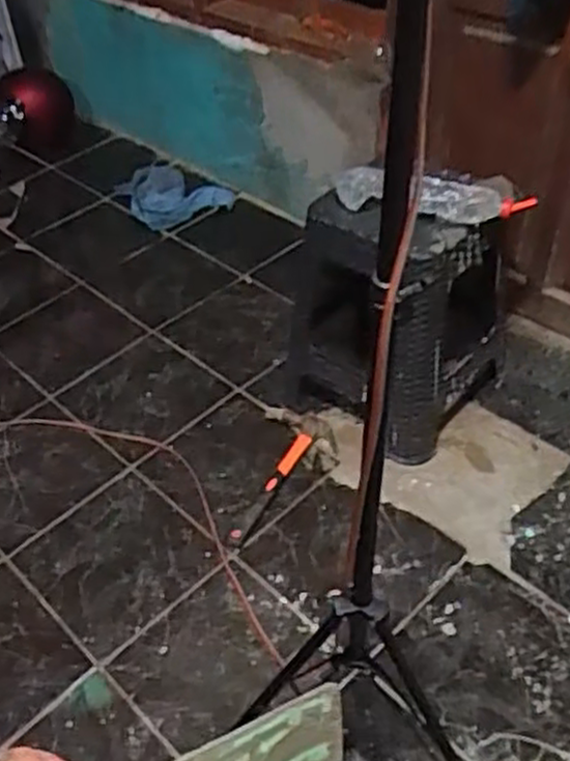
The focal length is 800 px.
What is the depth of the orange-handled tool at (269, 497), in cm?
153.9
